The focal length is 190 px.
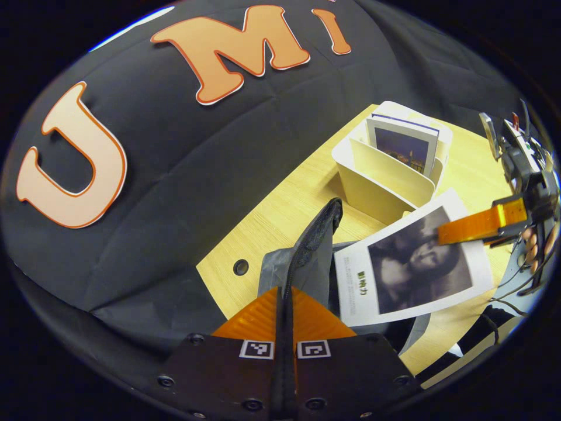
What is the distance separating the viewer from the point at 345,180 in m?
0.434

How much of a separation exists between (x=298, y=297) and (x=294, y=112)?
0.554 metres

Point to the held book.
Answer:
(412, 264)

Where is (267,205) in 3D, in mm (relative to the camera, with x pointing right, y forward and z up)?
(-46, 647, 20)

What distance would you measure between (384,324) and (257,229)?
19.35 inches

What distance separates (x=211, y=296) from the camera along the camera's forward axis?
0.539 metres

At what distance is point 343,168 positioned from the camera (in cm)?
39.5

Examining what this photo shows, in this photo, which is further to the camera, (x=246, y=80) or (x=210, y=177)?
(x=210, y=177)

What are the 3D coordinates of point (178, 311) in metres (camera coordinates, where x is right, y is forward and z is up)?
(-0.424, 0.584, -0.474)

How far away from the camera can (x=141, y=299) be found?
18.38 inches

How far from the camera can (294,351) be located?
63mm

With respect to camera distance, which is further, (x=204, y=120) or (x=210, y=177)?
(x=210, y=177)

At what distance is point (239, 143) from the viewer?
45.0 centimetres

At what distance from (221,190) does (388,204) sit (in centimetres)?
43.8

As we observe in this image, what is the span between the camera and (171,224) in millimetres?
450

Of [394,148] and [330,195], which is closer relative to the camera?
[394,148]

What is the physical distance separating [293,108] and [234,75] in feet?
0.740

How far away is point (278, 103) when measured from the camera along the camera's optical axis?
1.429 feet

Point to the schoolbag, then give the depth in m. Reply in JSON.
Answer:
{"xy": [310, 251], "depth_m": 0.165}
